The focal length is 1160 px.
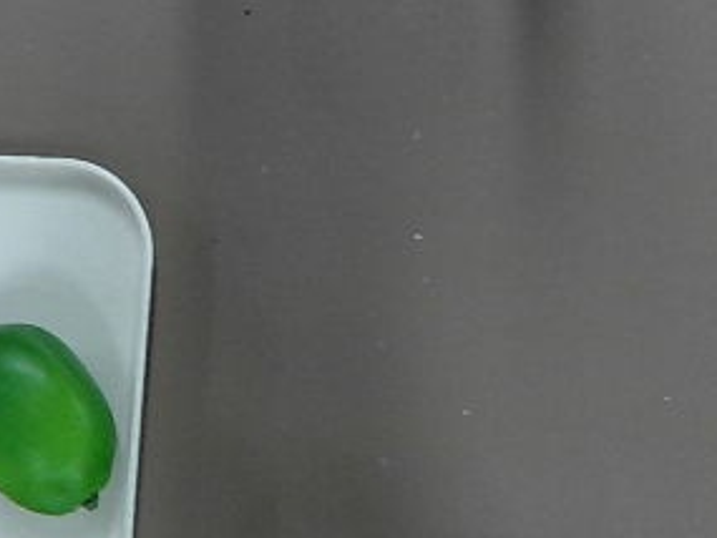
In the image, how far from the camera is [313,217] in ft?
1.406

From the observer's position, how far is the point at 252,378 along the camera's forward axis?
1.407 feet

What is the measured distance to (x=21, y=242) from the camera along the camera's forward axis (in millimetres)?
434

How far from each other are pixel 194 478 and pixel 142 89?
0.480 ft

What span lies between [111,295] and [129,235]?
2.3cm

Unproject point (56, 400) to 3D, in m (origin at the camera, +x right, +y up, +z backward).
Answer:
(-0.101, -0.044, -0.388)

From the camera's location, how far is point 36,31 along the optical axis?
0.438 m

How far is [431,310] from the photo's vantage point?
1.393ft

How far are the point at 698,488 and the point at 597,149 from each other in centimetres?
12.3

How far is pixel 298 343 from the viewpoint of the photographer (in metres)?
0.428

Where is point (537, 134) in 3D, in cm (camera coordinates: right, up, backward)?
(6.5, 4.9, -42.3)

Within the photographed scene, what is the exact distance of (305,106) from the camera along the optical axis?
1.410ft

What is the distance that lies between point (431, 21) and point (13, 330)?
0.614ft

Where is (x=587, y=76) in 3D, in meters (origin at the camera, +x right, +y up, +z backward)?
(0.083, 0.070, -0.422)

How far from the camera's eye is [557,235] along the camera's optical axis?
16.61 inches

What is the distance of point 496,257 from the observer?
423 mm

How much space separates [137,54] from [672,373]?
0.748 feet

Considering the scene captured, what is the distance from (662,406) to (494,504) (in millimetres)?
68
